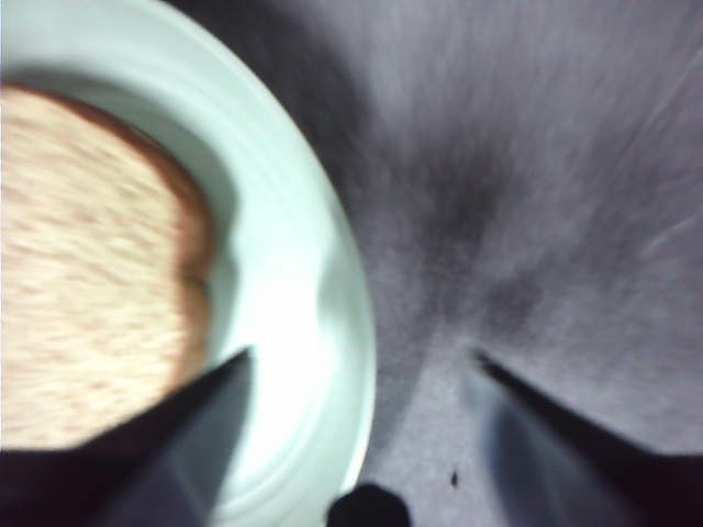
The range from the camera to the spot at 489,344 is 14.6 cm.
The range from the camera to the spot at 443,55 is 13.4 cm.
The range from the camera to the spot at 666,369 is 13.3 cm.
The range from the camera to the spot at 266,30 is 14.7 cm.
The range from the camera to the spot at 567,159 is 13.0 cm.
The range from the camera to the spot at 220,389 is 10.6 cm.
